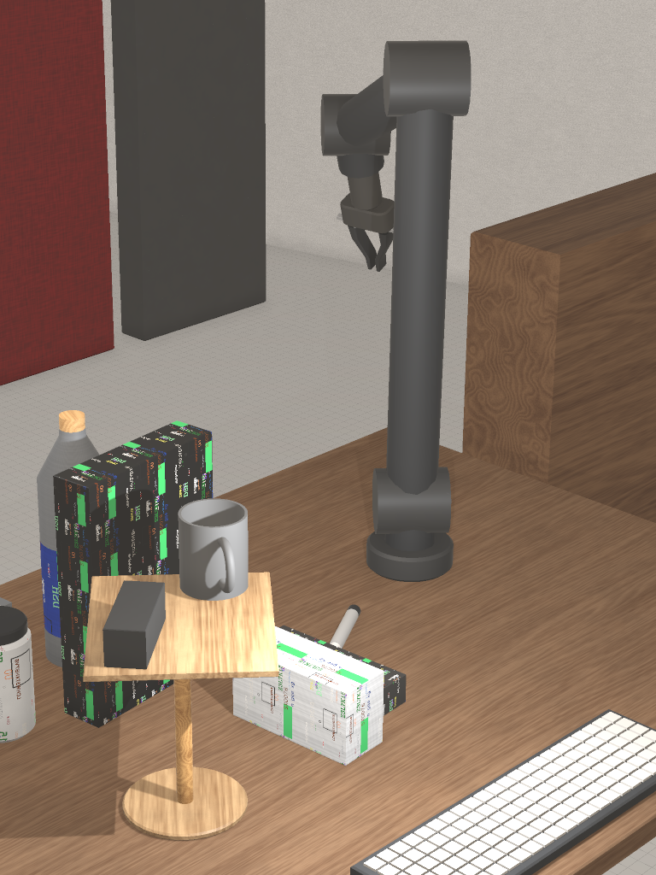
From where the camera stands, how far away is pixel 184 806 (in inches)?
83.72

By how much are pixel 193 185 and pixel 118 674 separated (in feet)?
11.24

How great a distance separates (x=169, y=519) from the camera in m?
2.29

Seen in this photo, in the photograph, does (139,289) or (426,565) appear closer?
(426,565)

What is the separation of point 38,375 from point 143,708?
281.3cm

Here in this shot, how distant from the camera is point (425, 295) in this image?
2476 mm

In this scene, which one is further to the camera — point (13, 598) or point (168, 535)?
point (13, 598)

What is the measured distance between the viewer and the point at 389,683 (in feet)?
7.58

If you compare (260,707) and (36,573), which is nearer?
(260,707)

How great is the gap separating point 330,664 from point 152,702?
236mm

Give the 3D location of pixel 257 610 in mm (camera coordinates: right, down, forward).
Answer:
(-73, 179, 2078)

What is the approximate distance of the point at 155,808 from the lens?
2.12 m

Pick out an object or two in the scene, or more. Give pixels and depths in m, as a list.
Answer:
- mug [213,549]: 2.074 m
- box [316,699]: 2.215 m

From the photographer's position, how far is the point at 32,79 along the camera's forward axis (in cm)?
478.9

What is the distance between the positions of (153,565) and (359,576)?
0.43 m

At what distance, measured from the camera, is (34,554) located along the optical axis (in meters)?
4.11

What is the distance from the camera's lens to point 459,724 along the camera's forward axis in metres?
2.30

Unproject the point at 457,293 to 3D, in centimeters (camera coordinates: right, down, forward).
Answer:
(36.5, -40.6, 567.2)
